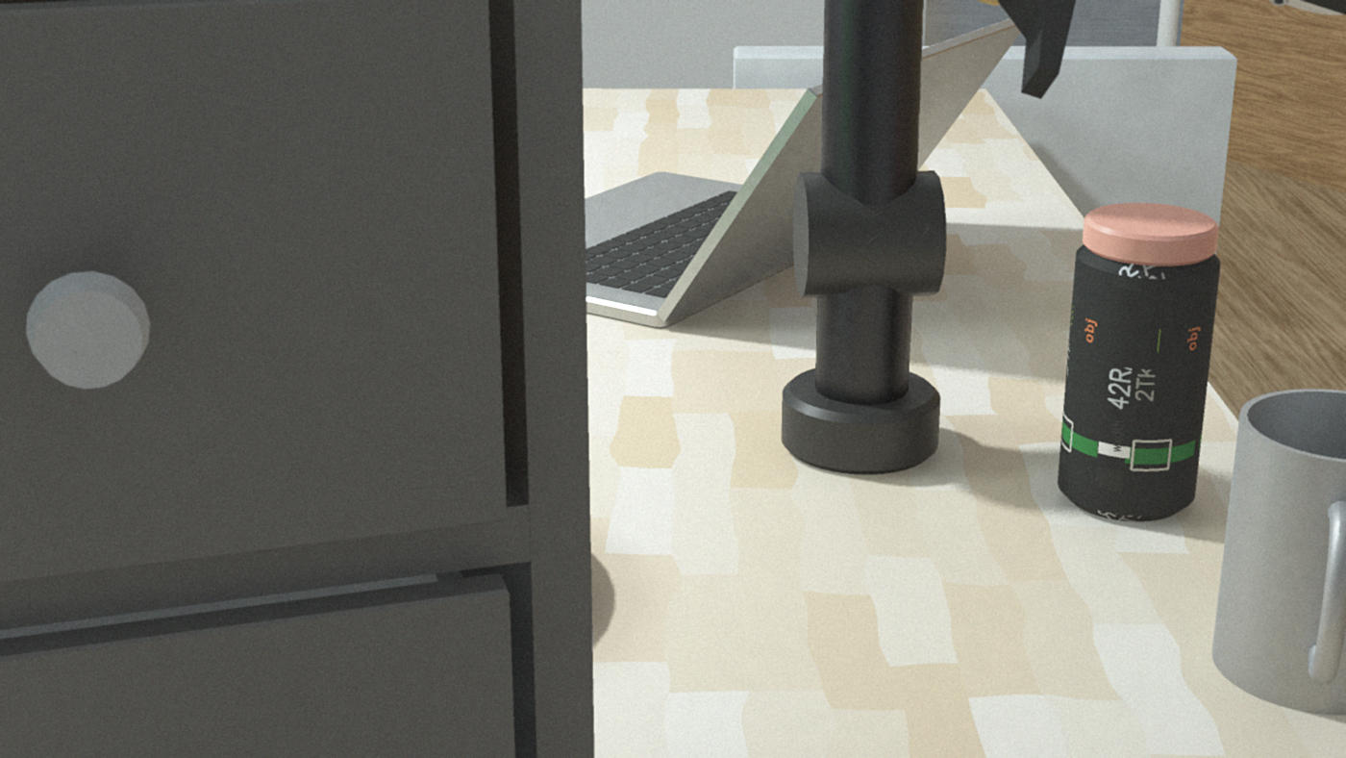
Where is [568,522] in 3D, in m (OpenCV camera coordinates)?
(-0.030, 0.041, 0.520)

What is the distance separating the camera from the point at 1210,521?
93.4 cm

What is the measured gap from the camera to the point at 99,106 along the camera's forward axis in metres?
0.43

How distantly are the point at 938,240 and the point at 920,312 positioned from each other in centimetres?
29.8

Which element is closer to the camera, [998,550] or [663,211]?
[998,550]

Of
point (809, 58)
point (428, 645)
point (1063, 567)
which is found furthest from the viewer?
point (809, 58)

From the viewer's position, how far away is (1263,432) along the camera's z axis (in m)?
0.79

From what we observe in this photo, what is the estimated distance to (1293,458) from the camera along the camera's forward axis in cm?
73.0

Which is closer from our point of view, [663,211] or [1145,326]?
[1145,326]

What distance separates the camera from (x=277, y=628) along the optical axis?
492 millimetres

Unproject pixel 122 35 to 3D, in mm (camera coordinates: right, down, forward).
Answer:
(-129, -81, 430)

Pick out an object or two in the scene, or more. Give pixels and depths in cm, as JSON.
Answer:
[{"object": "mug", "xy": [1286, 553], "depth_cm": 74.3}]

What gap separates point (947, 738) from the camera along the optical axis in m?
0.74

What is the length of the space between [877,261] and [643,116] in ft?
2.94

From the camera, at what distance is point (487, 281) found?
0.48 meters

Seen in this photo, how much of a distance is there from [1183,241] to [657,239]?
555 mm

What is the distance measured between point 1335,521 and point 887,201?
0.32 meters

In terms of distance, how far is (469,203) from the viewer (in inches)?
18.41
